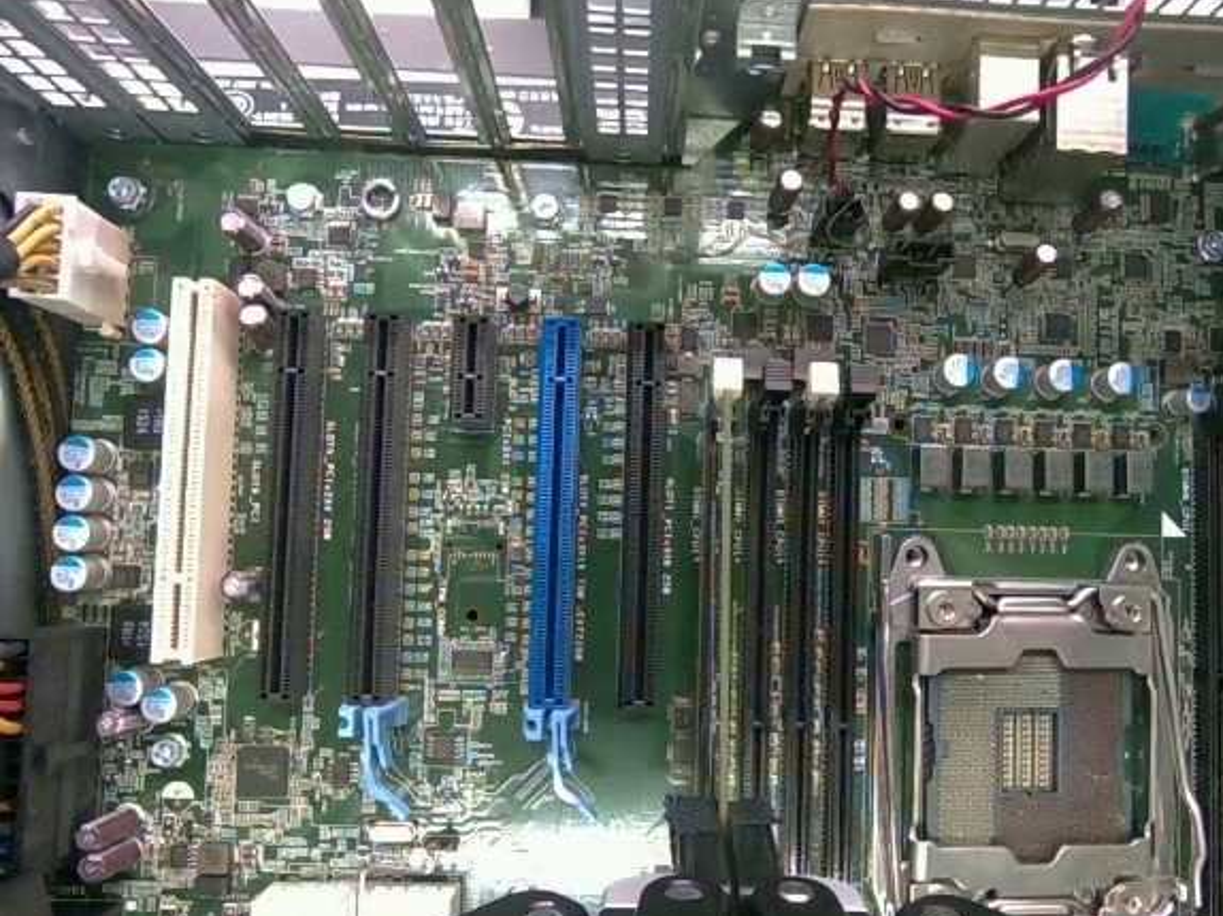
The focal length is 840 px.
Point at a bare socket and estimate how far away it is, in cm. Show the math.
Position in the image: (1028, 738)
Edge pixels: (872, 742), (1185, 755)
Size in the image = sqrt((1185 - 872)^2 + (755 - 742)^2) = 313 px
Real size: about 7.9 cm
Distance = focal length * real size / size in the image = 840 * 7.9 / 313 = 21.2 cm
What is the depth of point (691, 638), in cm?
20.3
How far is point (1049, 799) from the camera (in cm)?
20.3
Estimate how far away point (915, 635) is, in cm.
20.1
